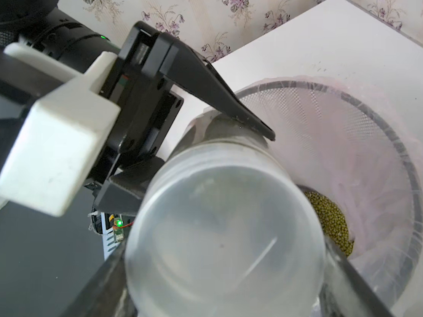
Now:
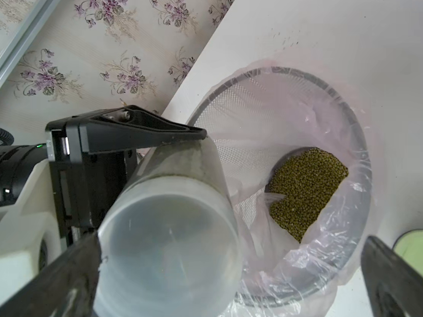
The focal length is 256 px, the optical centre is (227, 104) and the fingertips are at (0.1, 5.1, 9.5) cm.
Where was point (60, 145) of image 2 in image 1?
[137, 50]
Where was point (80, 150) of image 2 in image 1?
[158, 67]
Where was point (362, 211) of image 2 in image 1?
[399, 284]
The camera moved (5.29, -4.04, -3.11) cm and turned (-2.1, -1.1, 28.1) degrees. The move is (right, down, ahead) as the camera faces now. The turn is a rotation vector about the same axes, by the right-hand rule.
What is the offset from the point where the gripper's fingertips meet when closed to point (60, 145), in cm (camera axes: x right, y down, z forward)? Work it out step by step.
In image 1: (137, 50)
Lens distortion: small, but non-square pixels can throw off triangulation
Depth by eye ~ 17.3 cm
Right of the camera ~ -11.3 cm
Down from the camera ~ 2.6 cm
Offset = (right, down, depth) - fingertips = (-11.3, 2.6, 17.3) - (0.1, 5.1, 9.5) = (-11.4, -2.5, 7.8) cm
If I closed now, would that point be between the fingertips? no
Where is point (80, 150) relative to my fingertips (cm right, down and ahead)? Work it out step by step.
In image 1: (158, 67)
Lens distortion: small, but non-square pixels can throw off triangulation
Depth by eye ~ 16.8 cm
Right of the camera ~ -9.7 cm
Down from the camera ~ 2.8 cm
Offset = (right, down, depth) - fingertips = (-9.7, 2.8, 16.8) - (0.1, 5.1, 9.5) = (-9.8, -2.3, 7.3) cm
If I closed now, would that point be between the fingertips? no
